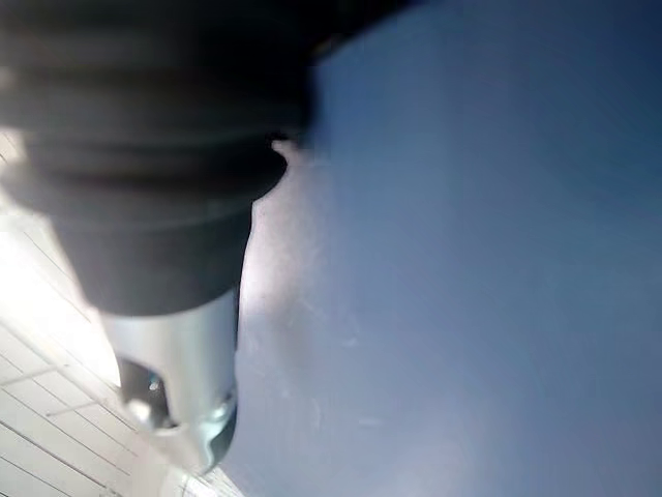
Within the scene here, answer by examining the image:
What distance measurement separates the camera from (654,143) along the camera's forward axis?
11.5 centimetres

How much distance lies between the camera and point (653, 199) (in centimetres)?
12.3
